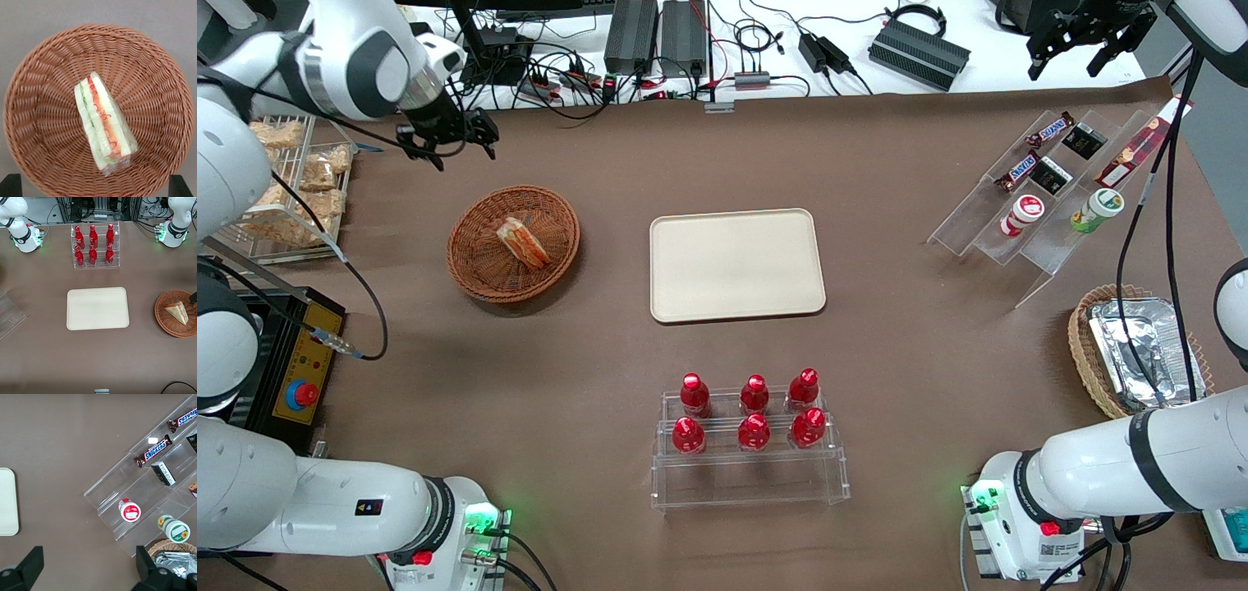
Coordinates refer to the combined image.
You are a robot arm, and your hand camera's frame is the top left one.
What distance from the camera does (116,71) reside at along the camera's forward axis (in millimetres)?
411

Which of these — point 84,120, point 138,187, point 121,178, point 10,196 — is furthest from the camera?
point 121,178

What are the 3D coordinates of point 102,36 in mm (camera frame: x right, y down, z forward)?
(7, -93, 375)

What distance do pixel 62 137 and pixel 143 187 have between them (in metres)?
0.16

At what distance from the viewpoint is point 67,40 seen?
0.38 meters

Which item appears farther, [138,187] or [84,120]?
[138,187]

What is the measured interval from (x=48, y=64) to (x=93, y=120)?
0.415 feet

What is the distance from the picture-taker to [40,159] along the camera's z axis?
0.42 meters

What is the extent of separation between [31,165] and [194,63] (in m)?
0.32

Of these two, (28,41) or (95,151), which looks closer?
(95,151)

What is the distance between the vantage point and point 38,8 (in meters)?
0.42

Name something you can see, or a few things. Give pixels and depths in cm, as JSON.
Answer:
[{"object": "basket", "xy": [50, 154], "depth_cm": 44.0}, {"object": "sandwich", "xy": [105, 124], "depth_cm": 33.7}]

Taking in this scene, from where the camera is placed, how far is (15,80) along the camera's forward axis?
1.262 feet

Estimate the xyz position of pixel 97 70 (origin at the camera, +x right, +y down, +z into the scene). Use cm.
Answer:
(-0.1, -4.6, 41.4)

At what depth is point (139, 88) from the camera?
412 mm

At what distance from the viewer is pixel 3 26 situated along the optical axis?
42.8 centimetres

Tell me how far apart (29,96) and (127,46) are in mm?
177

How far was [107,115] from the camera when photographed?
34.3 centimetres
